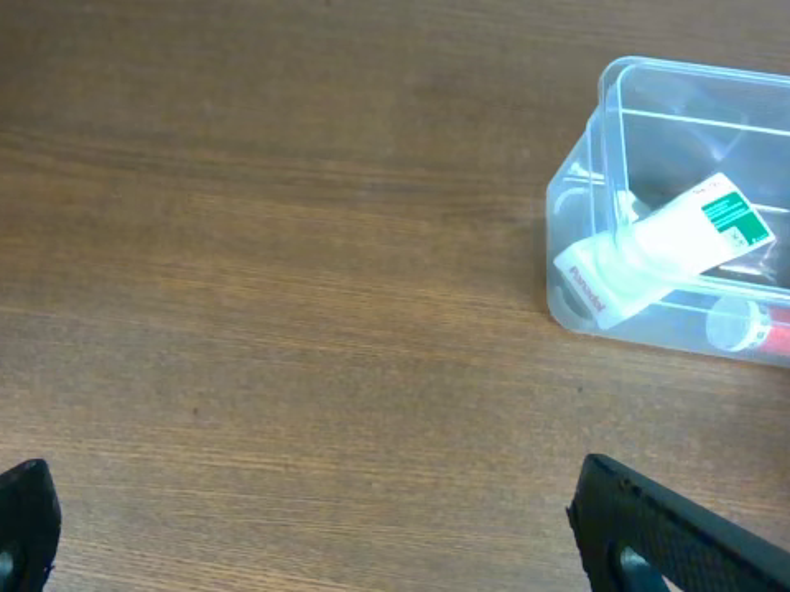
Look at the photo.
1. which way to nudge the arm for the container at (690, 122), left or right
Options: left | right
right
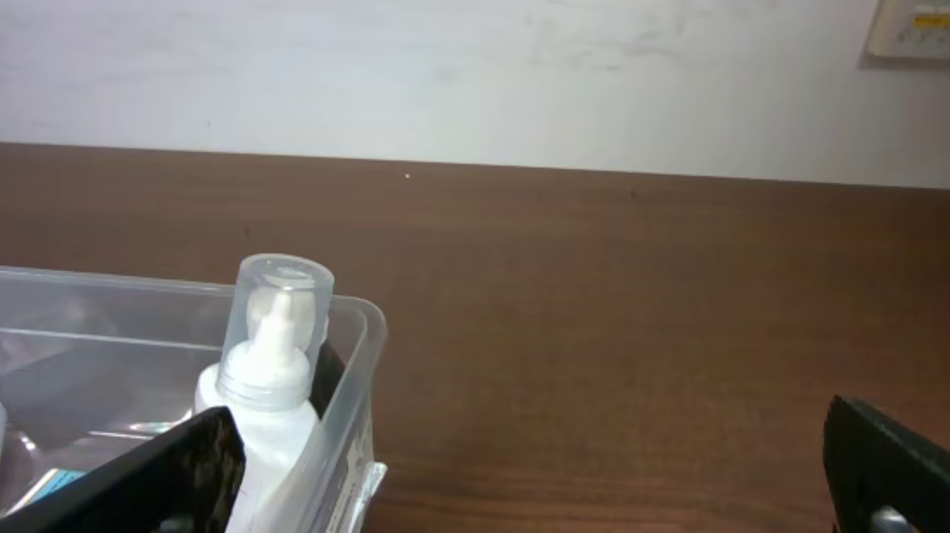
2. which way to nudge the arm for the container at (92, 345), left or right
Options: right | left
left
